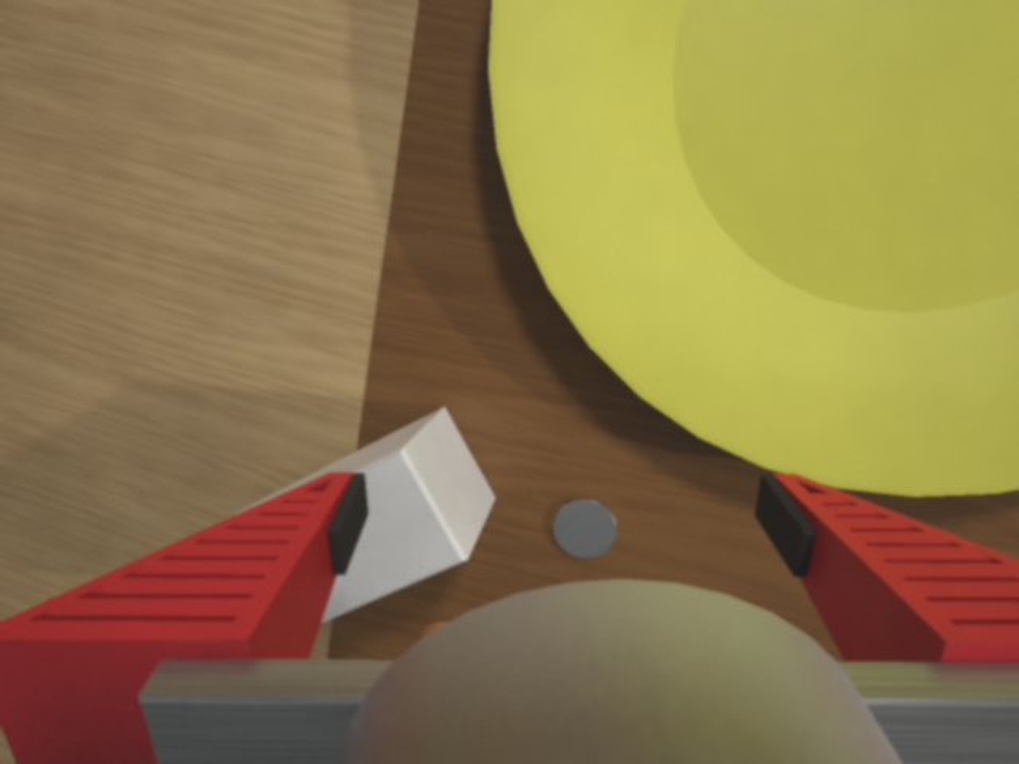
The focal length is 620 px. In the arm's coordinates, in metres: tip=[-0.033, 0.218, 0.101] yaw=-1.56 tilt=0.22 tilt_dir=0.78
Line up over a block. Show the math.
Block: pixel (409, 510)
Going straight down, the gripper lands at: (584, 376)
Gap right in the picture ≈ -0.050 m
Gap up in the picture ≈ -0.033 m
Picture right, in the arm's axes = (cos(yaw), sin(yaw)) = (cos(-1.56), sin(-1.56)) = (0.011, -1.000)
Picture up, in the arm's axes = (-sin(yaw), cos(yaw)) = (1.000, 0.011)
Move = gap right * picture right + gap up * picture up = -0.050 * (0.011, -1.000) + (-0.033) * (1.000, 0.011) = (-0.034, 0.050) m
Target = tip + move = (-0.033, 0.218) + (-0.034, 0.050) = (-0.067, 0.268) m
Distance to move = sqrt((-0.034)^2 + 0.050^2) = 0.060 m
Lined up before moving (within 0.02 m)? 0.060 >= 0.02, so no
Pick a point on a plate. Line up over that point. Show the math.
Plate: pixel (784, 220)
Going straight down, the gripper lands at: (584, 376)
Gap right in the picture ≈ 0.064 m
Gap up in the picture ≈ 0.054 m
Picture right, in the arm's axes = (cos(yaw), sin(yaw)) = (cos(-1.56), sin(-1.56)) = (0.011, -1.000)
Picture up, in the arm's axes = (-sin(yaw), cos(yaw)) = (1.000, 0.011)
Move = gap right * picture right + gap up * picture up = 0.064 * (0.011, -1.000) + 0.054 * (1.000, 0.011) = (0.055, -0.063) m
Target = tip + move = (-0.033, 0.218) + (0.055, -0.063) = (0.022, 0.155) m
Distance to move = sqrt(0.055^2 + (-0.063)^2) = 0.084 m
Lined up before moving (within 0.02 m)? 0.084 >= 0.02, so no
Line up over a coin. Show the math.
Coin: pixel (585, 527)
Going straight down, the gripper lands at: (584, 376)
Gap right in the picture ≈ 0.002 m
Gap up in the picture ≈ -0.059 m
Picture right, in the arm's axes = (cos(yaw), sin(yaw)) = (cos(-1.56), sin(-1.56)) = (0.011, -1.000)
Picture up, in the arm's axes = (-sin(yaw), cos(yaw)) = (1.000, 0.011)
Move = gap right * picture right + gap up * picture up = 0.002 * (0.011, -1.000) + (-0.059) * (1.000, 0.011) = (-0.059, -0.003) m
Target = tip + move = (-0.033, 0.218) + (-0.059, -0.003) = (-0.092, 0.215) m
Distance to move = sqrt((-0.059)^2 + (-0.003)^2) = 0.059 m
Lined up before moving (within 0.02 m)? 0.059 >= 0.02, so no
